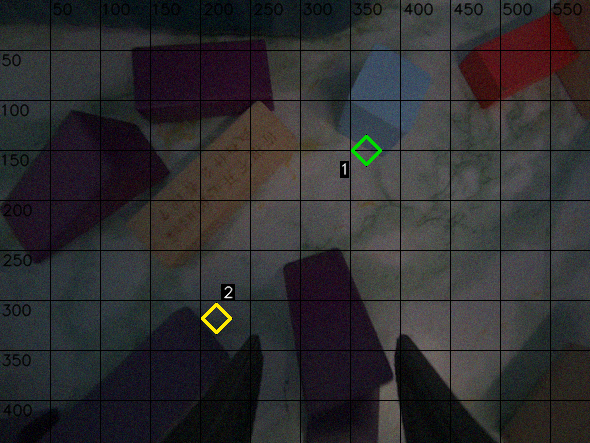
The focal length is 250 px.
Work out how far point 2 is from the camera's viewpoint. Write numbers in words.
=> five inches
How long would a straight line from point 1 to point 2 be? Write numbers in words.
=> four inches
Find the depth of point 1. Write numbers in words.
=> five inches
